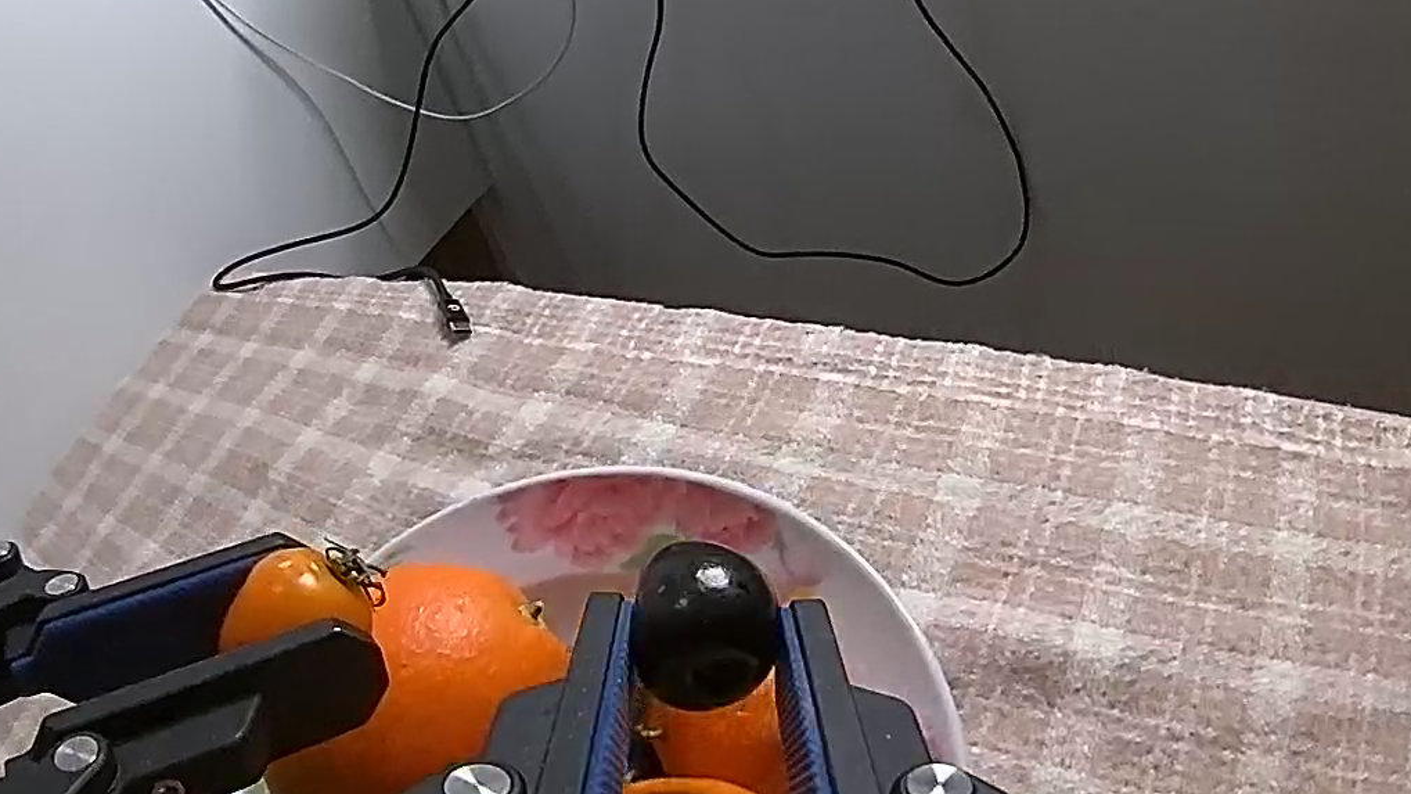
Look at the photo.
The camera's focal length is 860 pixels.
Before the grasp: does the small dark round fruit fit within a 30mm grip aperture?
Yes.
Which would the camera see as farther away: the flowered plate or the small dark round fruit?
The flowered plate.
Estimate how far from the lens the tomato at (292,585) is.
118mm.
